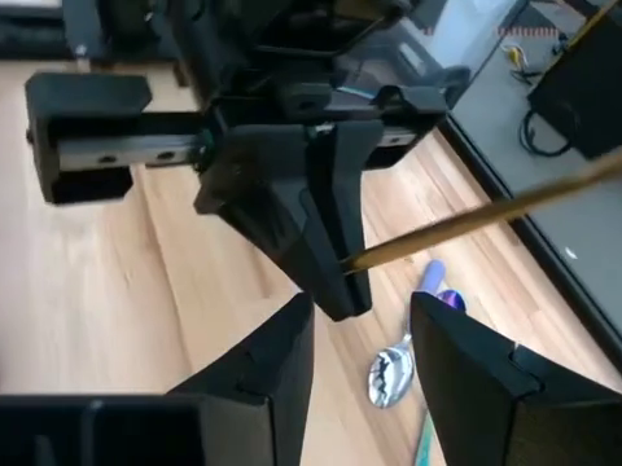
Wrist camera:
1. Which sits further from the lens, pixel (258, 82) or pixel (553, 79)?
Pixel (553, 79)
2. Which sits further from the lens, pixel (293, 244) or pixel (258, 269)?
Pixel (258, 269)
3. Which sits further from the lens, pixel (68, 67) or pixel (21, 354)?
Pixel (68, 67)
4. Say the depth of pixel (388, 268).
16.3 inches
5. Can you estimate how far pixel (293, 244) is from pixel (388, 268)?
10.5 inches
